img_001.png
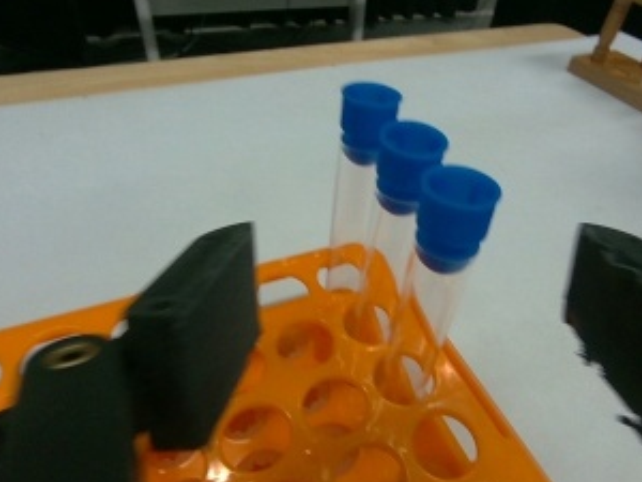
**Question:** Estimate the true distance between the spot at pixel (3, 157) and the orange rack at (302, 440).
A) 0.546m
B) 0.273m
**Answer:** B

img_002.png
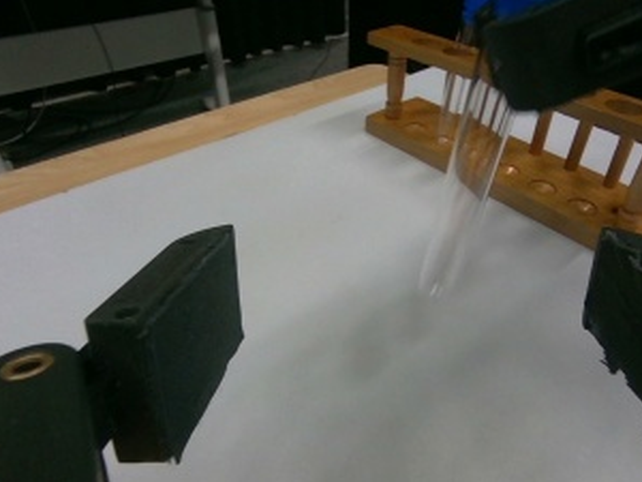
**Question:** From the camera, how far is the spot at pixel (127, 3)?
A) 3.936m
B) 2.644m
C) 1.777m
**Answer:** C

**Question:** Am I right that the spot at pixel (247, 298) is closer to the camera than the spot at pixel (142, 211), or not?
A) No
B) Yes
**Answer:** B

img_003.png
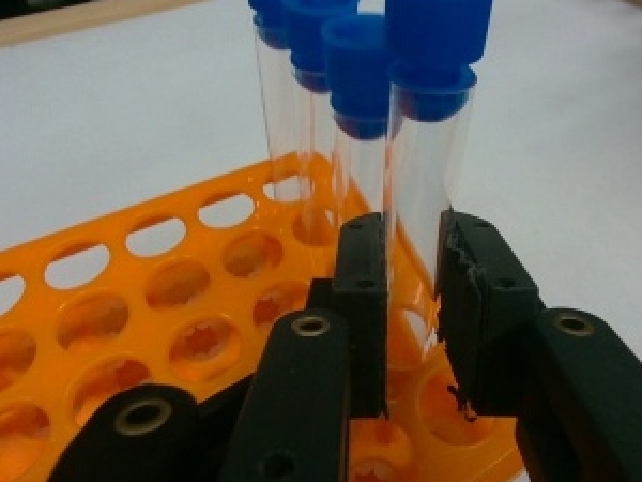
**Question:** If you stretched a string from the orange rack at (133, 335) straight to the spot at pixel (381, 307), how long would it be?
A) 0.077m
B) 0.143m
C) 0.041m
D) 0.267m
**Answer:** A

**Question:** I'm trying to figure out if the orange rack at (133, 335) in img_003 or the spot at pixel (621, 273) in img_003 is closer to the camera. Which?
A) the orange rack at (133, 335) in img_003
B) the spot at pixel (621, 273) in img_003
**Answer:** A

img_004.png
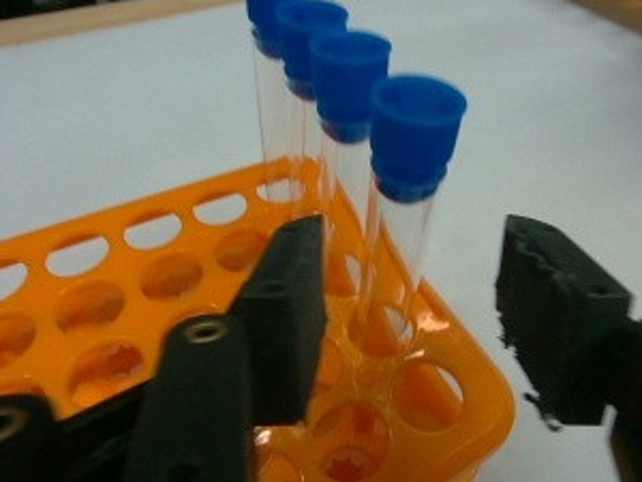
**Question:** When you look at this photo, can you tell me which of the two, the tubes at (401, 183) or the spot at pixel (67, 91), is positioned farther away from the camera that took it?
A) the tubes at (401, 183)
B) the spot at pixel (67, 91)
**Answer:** B

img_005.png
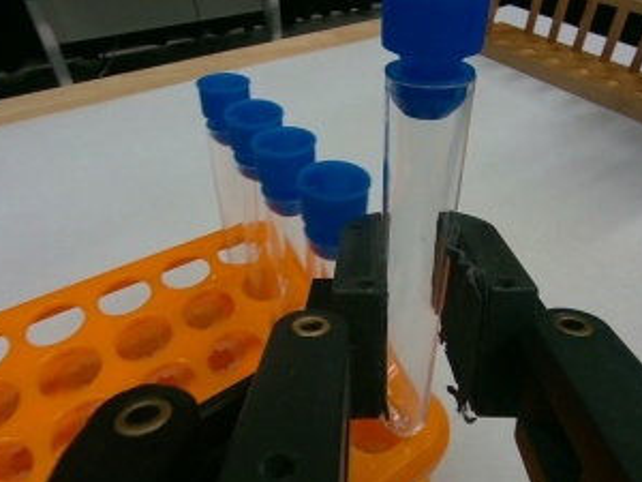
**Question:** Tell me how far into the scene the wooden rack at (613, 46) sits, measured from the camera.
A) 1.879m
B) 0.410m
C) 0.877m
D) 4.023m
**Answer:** B

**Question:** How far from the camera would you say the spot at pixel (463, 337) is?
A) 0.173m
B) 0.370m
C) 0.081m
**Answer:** C

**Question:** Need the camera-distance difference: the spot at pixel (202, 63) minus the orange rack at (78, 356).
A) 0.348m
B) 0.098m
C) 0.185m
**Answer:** A

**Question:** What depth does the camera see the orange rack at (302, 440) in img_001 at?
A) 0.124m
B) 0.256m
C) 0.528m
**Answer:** A

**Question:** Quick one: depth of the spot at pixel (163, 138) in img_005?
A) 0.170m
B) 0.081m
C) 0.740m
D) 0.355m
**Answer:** D

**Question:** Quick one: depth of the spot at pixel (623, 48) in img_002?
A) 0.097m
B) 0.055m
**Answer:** A

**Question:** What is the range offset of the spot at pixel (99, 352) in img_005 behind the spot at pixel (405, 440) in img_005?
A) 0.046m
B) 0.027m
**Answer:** B

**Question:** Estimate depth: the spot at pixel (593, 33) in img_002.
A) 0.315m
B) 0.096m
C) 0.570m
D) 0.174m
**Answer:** B

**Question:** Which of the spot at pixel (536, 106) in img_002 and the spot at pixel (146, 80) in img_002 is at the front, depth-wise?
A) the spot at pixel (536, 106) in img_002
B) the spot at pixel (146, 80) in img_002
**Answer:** A

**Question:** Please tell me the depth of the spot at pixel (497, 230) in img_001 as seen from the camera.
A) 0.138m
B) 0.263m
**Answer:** B

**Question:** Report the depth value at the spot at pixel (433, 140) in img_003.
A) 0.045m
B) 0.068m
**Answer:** B

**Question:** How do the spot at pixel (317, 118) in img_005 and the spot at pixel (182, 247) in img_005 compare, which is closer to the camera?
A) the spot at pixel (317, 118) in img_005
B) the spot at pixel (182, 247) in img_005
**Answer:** B

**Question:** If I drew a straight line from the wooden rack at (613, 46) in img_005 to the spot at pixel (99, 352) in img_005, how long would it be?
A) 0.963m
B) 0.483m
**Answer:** B

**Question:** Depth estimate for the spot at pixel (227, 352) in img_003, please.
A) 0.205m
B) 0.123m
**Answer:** B

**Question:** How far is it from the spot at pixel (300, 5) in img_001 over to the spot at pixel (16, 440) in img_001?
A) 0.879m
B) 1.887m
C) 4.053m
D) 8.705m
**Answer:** B

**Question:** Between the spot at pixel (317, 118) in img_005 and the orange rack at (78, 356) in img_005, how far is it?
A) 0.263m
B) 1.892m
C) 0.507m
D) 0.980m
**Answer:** A

